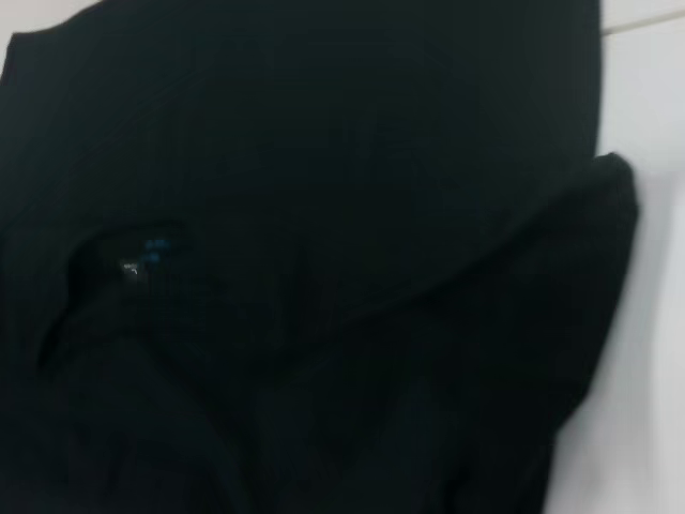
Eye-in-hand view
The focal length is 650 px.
[request] depth of the small blue neck label seen at x=155, y=252
(A) 395 millimetres (B) 253 millimetres (C) 163 millimetres
[reply] A
[request] I want to know how far the spot at x=158, y=327 is from the camera.
(A) 367 millimetres (B) 142 millimetres (C) 228 millimetres (D) 589 millimetres
[reply] A
[request] So how far away from us is the spot at x=641, y=199 in this picture?
(A) 809 millimetres (B) 264 millimetres (C) 462 millimetres
[reply] B
[request] Which of the two, the spot at x=310, y=341 or the spot at x=57, y=449, is further from the camera?
(A) the spot at x=310, y=341 (B) the spot at x=57, y=449
[reply] B
[request] Along the viewing direction, how far away is the spot at x=628, y=318?
(A) 376 millimetres (B) 246 millimetres
[reply] B
[request] Find the depth of the spot at x=118, y=207.
(A) 1081 millimetres (B) 684 millimetres (C) 274 millimetres (D) 433 millimetres
[reply] D
[request] Distance between the small blue neck label seen at x=155, y=252 and the spot at x=57, y=449 please
(A) 231 millimetres (B) 123 millimetres (C) 436 millimetres (D) 65 millimetres
[reply] B
[request] what depth is the spot at x=584, y=449 at
(A) 234 millimetres (B) 112 millimetres (C) 490 millimetres
[reply] A
